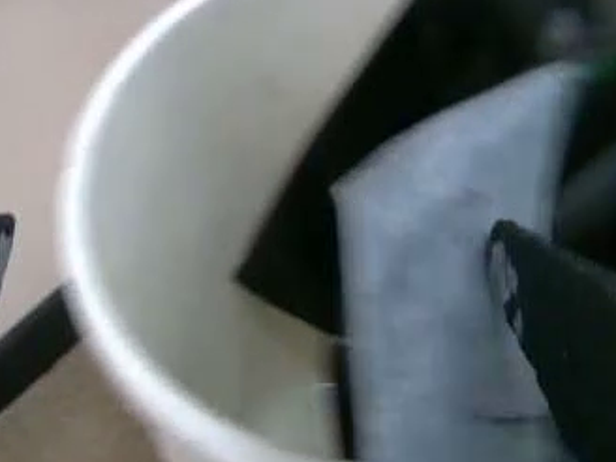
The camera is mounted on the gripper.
Which is farther out, the spot at (263, 47) or the spot at (248, 372)?
Answer: The spot at (248, 372)
What's the range from the camera to the spot at (218, 250) (centimetres)?
Answer: 39.3 cm
How distant is the spot at (374, 74) from the spot at (248, 372) (centimetres)?
Answer: 18.0 cm
